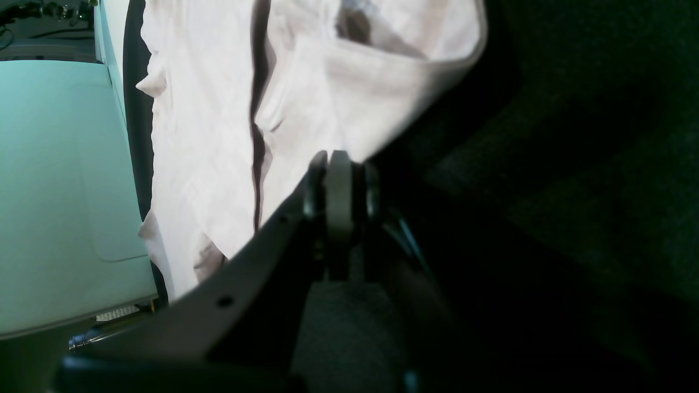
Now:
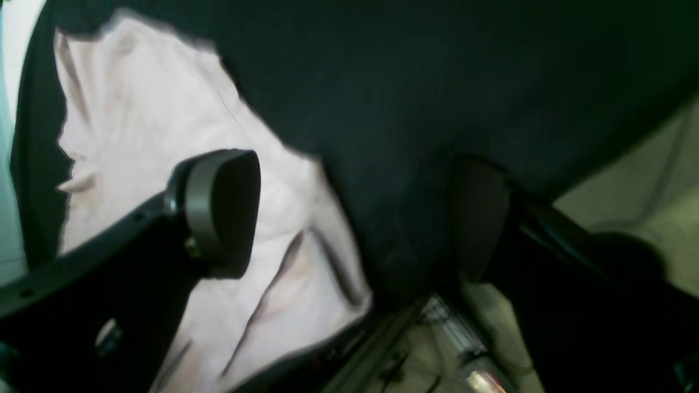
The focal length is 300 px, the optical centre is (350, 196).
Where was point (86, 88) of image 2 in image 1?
[175, 98]
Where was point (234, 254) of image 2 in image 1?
on the gripper
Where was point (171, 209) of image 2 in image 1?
on the gripper
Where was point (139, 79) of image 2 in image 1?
[217, 84]
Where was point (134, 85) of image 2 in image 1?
[213, 93]
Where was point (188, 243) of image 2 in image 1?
on the gripper
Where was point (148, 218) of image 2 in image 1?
on the gripper
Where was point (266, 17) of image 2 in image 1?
out of view
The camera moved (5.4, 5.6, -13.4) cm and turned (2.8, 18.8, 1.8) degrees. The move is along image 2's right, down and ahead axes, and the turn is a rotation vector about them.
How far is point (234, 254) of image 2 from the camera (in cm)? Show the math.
Same point in image 1: it moves with the camera, so can't triangulate
Depth by eye: about 8.0 cm
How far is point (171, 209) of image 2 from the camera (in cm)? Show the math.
Same point in image 1: it moves with the camera, so can't triangulate
Depth by eye: about 6.9 cm
